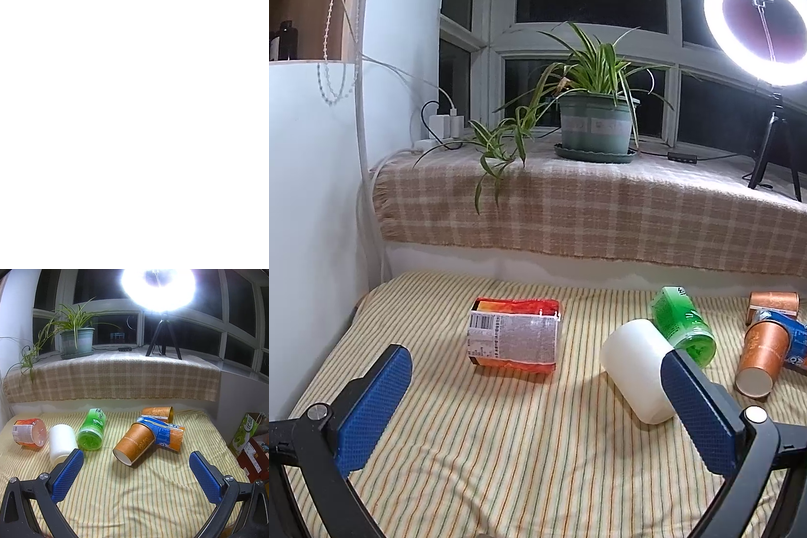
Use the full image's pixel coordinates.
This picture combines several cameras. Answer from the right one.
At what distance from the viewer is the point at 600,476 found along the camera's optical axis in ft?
0.717

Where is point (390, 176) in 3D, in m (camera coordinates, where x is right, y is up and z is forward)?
(-0.244, 0.153, 0.437)

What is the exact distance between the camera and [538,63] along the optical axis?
3.175 feet

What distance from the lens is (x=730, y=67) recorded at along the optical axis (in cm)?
80.2

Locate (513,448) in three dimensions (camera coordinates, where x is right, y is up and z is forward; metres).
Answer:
(-0.023, -0.170, 0.248)

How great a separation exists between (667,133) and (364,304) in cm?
113.7

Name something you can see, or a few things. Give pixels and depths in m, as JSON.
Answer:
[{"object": "red cup", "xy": [764, 352], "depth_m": 0.271}, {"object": "white cup", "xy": [639, 370], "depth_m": 0.264}]

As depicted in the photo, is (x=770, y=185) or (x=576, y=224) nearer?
(x=576, y=224)

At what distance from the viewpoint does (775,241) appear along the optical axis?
390mm

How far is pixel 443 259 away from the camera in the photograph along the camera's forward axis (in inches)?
19.88

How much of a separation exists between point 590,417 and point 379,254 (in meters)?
0.448

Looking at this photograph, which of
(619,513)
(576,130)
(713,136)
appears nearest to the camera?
(619,513)

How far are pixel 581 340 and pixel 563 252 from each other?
0.138 m

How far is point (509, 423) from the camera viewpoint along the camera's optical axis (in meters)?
0.272

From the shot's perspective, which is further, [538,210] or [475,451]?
[538,210]

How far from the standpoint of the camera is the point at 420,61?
0.517 meters

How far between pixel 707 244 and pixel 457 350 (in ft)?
1.303

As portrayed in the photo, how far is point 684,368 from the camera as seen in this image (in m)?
0.089
